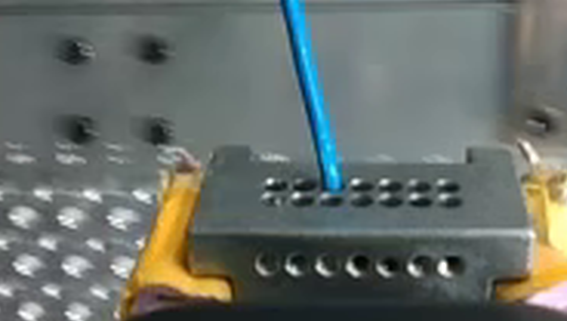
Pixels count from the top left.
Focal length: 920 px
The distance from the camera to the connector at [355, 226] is 11.5 cm.
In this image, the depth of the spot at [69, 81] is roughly 35.6 cm.
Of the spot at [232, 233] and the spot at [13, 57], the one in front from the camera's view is the spot at [232, 233].
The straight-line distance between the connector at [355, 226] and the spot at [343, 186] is 1.0 cm.
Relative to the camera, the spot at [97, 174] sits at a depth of 36.3 cm.
